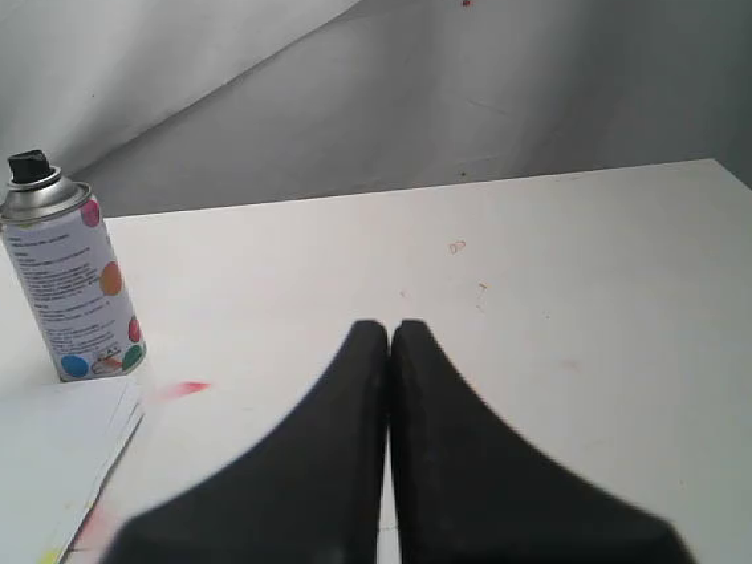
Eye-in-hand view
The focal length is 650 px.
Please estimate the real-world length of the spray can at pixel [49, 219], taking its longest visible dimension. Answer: 16.0 centimetres end to end.
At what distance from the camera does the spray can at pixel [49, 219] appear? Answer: 40.6 centimetres, roughly.
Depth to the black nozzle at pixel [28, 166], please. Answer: About 41.0 centimetres from the camera.
